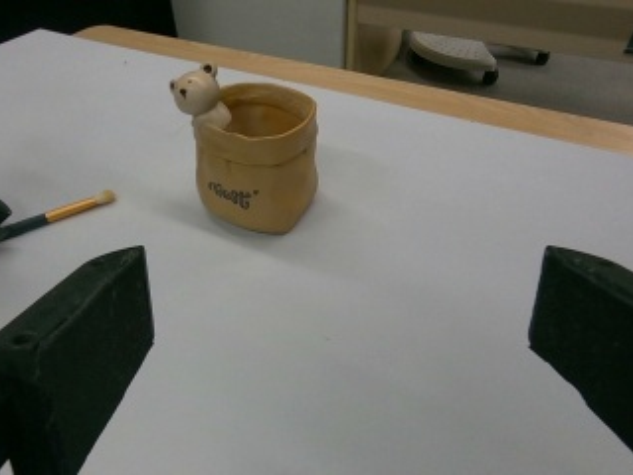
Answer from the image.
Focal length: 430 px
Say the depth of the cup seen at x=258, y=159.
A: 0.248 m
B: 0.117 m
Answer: A
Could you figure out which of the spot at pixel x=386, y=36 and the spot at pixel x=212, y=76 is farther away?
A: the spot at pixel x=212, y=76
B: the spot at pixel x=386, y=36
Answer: B
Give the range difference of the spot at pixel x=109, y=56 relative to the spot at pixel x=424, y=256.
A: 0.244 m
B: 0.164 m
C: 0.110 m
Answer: A
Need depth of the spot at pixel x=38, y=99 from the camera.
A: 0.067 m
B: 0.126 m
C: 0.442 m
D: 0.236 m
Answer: C
